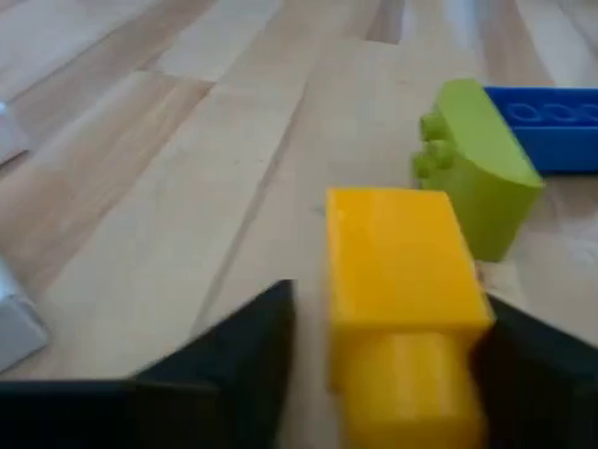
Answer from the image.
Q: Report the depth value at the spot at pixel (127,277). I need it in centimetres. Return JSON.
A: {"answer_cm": 12.0}
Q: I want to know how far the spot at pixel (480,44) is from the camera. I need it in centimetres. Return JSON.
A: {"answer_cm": 25.2}
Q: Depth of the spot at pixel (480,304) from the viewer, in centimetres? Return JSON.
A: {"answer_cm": 7.6}
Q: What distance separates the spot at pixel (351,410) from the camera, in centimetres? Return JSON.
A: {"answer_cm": 7.2}
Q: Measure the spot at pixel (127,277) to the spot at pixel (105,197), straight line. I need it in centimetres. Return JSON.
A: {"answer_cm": 3.8}
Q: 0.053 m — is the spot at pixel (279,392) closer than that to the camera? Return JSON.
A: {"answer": false}
